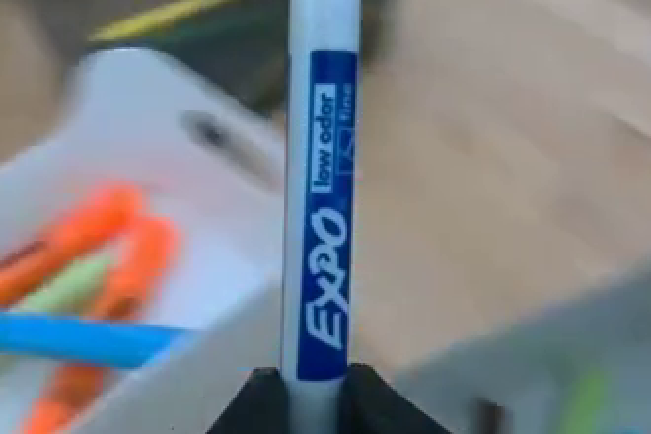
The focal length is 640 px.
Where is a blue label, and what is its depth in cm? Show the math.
Location: (336, 64)
Endpoints: (322, 380), (332, 52)
Size in pixels = √((332 - 322)² + (380 - 52)²) = 328 px
Real size ≈ 4.6 cm
Depth = focal length × real size / size in pixels = 640 × 4.6 / 328 = 9.0 cm
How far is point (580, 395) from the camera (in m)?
0.233
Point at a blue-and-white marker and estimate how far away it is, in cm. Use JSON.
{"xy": [312, 326], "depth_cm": 9.0}
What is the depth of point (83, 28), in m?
0.336
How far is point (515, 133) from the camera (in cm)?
32.8
